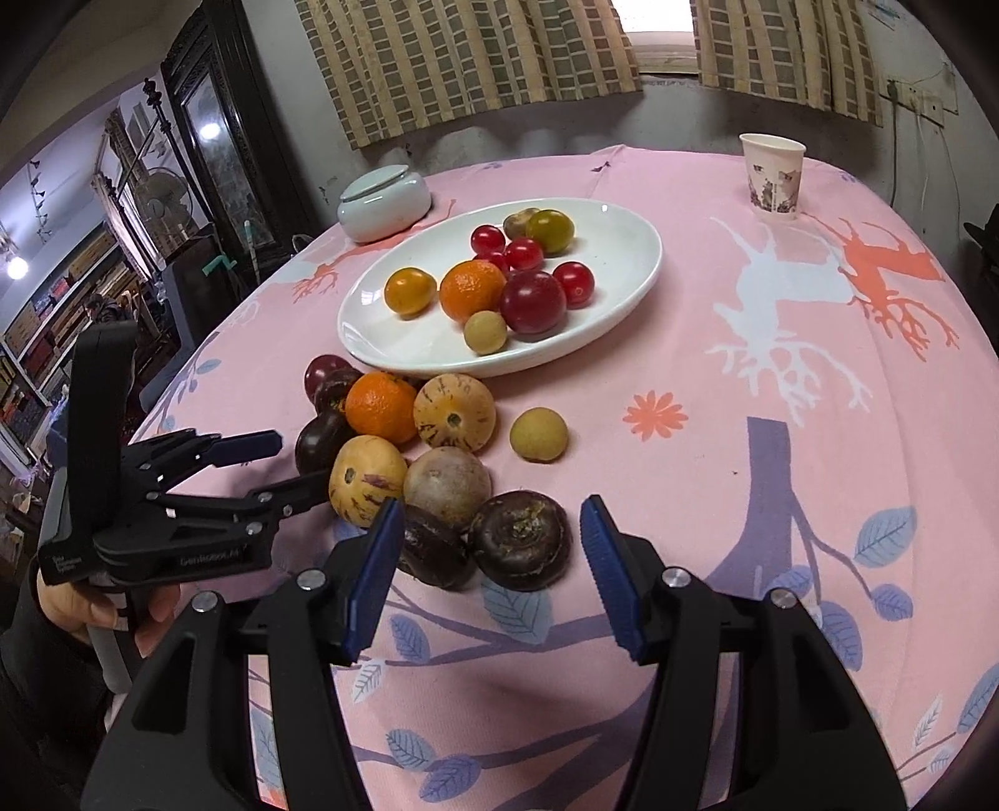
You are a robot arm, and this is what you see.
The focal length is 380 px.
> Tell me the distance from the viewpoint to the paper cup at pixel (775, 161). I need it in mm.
about 230 mm
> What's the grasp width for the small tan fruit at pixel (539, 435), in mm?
about 28 mm
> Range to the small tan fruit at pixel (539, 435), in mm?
about 178 mm
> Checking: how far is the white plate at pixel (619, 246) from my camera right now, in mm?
about 282 mm
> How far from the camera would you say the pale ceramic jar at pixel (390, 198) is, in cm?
about 44.5 cm
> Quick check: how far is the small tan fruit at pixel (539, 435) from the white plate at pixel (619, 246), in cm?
about 19.6 cm
